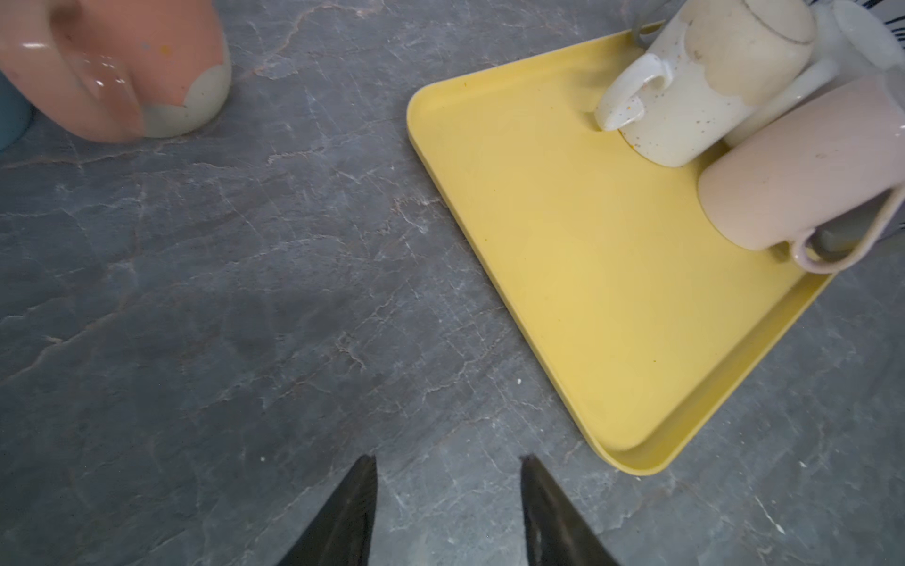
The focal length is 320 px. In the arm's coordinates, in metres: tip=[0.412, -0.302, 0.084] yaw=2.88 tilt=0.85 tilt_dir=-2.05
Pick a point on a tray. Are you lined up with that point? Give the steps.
Tray: pixel (648, 311)
Going straight down, the gripper lands at: (411, 447)
Gap right in the image ~ 0.164 m
Gap up in the image ~ 0.077 m
Image right, in the arm's axes = (cos(yaw), sin(yaw)) = (cos(2.88), sin(2.88)) = (-0.966, 0.259)
Image up, in the arm's axes = (-sin(yaw), cos(yaw)) = (-0.259, -0.966)
Move = gap right * image right + gap up * image up = 0.164 * (-0.966, 0.259) + 0.077 * (-0.259, -0.966) = (-0.178, -0.032) m
Goal = tip + move = (0.412, -0.302) + (-0.178, -0.032) = (0.234, -0.334) m
Length of the move = sqrt((-0.178)**2 + (-0.032)**2) = 0.181 m
Lined up (within 0.02 m)? 0.181 >= 0.02, so no
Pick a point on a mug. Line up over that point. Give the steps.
Mug: pixel (821, 160)
Going straight down, the gripper lands at: (411, 447)
Gap right in the image ~ 0.247 m
Gap up in the image ~ 0.155 m
Image right, in the arm's axes = (cos(yaw), sin(yaw)) = (cos(2.88), sin(2.88)) = (-0.966, 0.259)
Image up, in the arm's axes = (-sin(yaw), cos(yaw)) = (-0.259, -0.966)
Move = gap right * image right + gap up * image up = 0.247 * (-0.966, 0.259) + 0.155 * (-0.259, -0.966) = (-0.279, -0.086) m
Goal = tip + move = (0.412, -0.302) + (-0.279, -0.086) = (0.133, -0.388) m
Length of the move = sqrt((-0.279)**2 + (-0.086)**2) = 0.292 m
Lined up before the move (within 0.02 m)? 0.292 >= 0.02, so no
